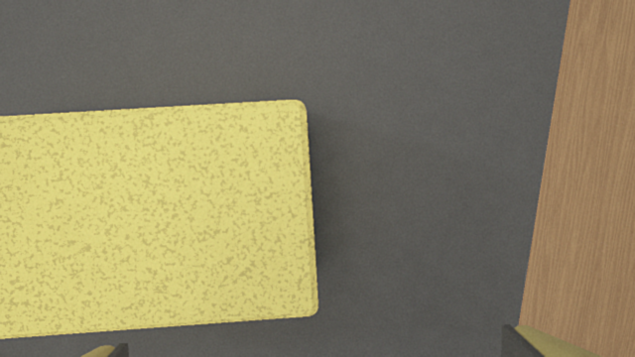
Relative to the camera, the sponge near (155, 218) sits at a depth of 11.8 cm.
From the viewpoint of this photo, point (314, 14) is 15.2 cm away.
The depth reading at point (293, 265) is 12.1 cm.
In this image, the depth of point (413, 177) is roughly 16.1 cm.
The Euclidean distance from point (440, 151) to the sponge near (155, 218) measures 11.3 cm.
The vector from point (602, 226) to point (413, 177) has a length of 114.6 cm.
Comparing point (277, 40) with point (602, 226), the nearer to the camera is point (277, 40).
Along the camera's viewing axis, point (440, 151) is 16.0 cm out.
